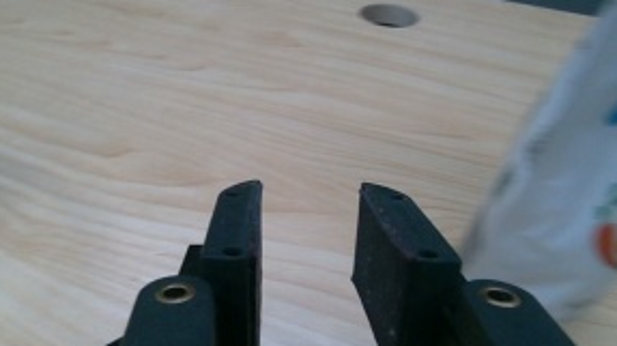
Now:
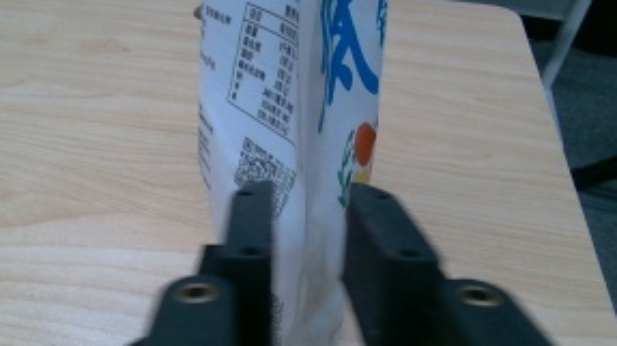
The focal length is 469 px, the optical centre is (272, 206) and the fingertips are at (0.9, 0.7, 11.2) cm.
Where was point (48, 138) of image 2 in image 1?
[238, 127]
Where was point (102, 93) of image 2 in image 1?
[282, 87]
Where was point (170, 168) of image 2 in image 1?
[364, 173]
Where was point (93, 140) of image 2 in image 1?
[282, 135]
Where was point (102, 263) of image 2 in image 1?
[314, 264]
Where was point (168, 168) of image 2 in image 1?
[362, 173]
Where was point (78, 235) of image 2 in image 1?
[285, 231]
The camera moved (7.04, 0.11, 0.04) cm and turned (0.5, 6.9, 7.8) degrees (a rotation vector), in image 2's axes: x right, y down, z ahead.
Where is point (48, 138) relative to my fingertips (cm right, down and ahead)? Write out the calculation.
Same point in image 1: (238, 127)
Lens distortion: small
Corrected for the turn = (238, 127) rotated by (-0.5, -6.9, -7.8) degrees = (170, 139)
Disparity in x = 170 - 48 = 122 px
Pixels from centre = 170 - 272 = -102 px
Depth = (focal length · move right - pixels from centre · move ahead) / disparity = (469 · 7.04 - (-102) · 0.04) / 122 = (3301.76 - (-4.08)) / 122 = 3305.84 / 122 = 27.1 cm
Right of the camera = (x - centre x) · depth / focal length = (48 - 272) · 27.1 / 469 = -12.9 cm
Down from the camera = (y - centre y) · depth / focal length = (138 - 206) · 27.1 / 469 = -3.9 cm
Offset = (right, down, depth) - fingertips = (-12.9, -3.9, 27.1) - (0.9, 0.7, 11.2) = (-13.8, -4.6, 15.9) cm
Between the fingers? no
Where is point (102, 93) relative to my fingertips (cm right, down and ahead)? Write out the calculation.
Same point in image 1: (282, 87)
Lens distortion: small
Corrected for the turn = (282, 87) rotated by (-0.5, -6.9, -7.8) degrees = (209, 94)
Disparity in x = 209 - 102 = 107 px
Pixels from centre = 209 - 272 = -63 px
Depth = (focal length · move right - pixels from centre · move ahead) / disparity = (469 · 7.04 - (-63) · 0.04) / 107 = (3301.76 - (-2.52)) / 107 = 3304.28 / 107 = 30.9 cm
Right of the camera = (x - centre x) · depth / focal length = (102 - 272) · 30.9 / 469 = -11.2 cm
Down from the camera = (y - centre y) · depth / focal length = (93 - 206) · 30.9 / 469 = -7.4 cm
Offset = (right, down, depth) - fingertips = (-11.2, -7.4, 30.9) - (0.9, 0.7, 11.2) = (-12.1, -8.1, 19.7) cm
Between the fingers? no
